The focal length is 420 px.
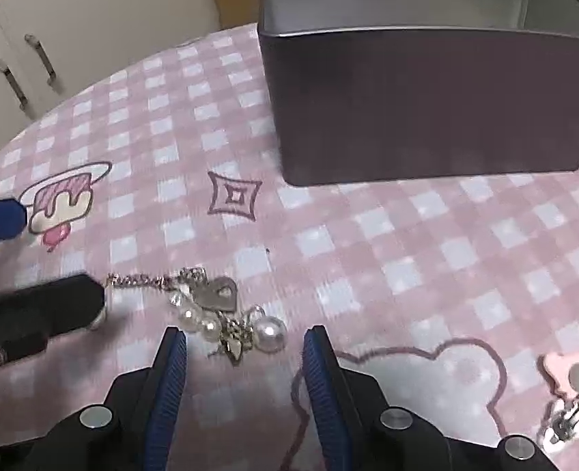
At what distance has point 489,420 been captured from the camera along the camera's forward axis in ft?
0.362

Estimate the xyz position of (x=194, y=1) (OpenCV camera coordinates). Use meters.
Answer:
(-0.205, -0.535, 0.839)

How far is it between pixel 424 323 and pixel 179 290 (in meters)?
0.086

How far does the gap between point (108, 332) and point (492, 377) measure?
132 millimetres

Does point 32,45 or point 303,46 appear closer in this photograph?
point 303,46

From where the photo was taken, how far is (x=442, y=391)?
0.118 m

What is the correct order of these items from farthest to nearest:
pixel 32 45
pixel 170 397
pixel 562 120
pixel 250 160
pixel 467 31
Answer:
pixel 32 45
pixel 250 160
pixel 562 120
pixel 467 31
pixel 170 397

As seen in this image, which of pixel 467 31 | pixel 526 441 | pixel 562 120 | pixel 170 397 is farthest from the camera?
pixel 562 120

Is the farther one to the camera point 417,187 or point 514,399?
point 417,187

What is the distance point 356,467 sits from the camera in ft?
0.228

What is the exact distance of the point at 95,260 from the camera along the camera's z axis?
16.0 cm

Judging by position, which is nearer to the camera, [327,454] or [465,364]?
[327,454]

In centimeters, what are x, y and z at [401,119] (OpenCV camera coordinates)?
(4.1, -4.1, 14.4)

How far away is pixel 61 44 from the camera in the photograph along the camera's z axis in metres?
0.603

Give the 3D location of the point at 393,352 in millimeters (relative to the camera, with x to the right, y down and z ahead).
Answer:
(33, 37, 127)

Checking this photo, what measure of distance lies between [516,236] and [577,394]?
6.5 centimetres

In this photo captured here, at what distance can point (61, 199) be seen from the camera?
184 mm

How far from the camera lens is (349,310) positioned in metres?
0.138

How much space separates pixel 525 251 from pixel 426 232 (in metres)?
0.041

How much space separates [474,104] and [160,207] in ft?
0.434

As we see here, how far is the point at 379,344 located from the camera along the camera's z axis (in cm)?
13.0

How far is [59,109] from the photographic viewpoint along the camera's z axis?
23.6cm

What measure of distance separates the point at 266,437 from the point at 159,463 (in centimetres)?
4.6
